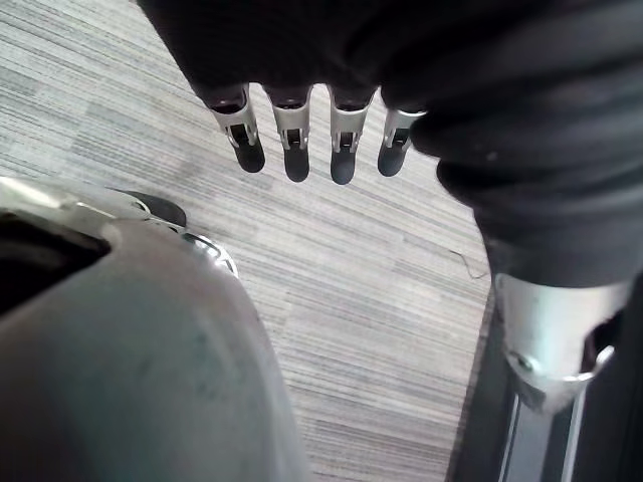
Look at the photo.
1. Depth to the dark ribbed cover at x=402, y=51, please. Reply in plain English.
From where the picture was taken, the dark ribbed cover at x=402, y=51 is about 0.058 m away.
2. Is the point at x=430, y=353 or is the point at x=80, y=94 the farther one from the camera? Reply in plain English.
Between the point at x=430, y=353 and the point at x=80, y=94, the greater distance from the camera belongs to the point at x=430, y=353.
3. Calculate the distance from the point at x=531, y=435 to the point at x=78, y=312. Reply in plain English.
The distance from the point at x=531, y=435 to the point at x=78, y=312 is 0.758 m.
4. The dark strip at x=481, y=423 is how far from the camera? Reply in plain English.
The distance between the lens and the dark strip at x=481, y=423 is 0.660 m.
5. Along the viewing direction, how far away is the point at x=78, y=280? Reply in plain English.
The camera depth at the point at x=78, y=280 is 0.129 m.
6. Estimate the camera's range to the point at x=531, y=435. Reply in plain English.
Measured from the camera, the point at x=531, y=435 is 0.594 m away.
7. Compute the norm of the vector from the dark ribbed cover at x=402, y=51 to the dark strip at x=481, y=423. Reply in plain English.
The Euclidean distance from the dark ribbed cover at x=402, y=51 to the dark strip at x=481, y=423 measures 0.791 m.
